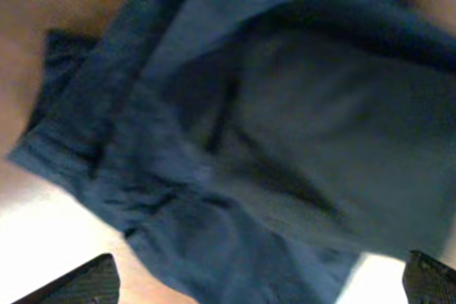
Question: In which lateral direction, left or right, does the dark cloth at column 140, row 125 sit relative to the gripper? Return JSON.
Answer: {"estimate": "left"}

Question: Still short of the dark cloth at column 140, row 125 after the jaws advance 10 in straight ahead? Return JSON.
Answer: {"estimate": false}

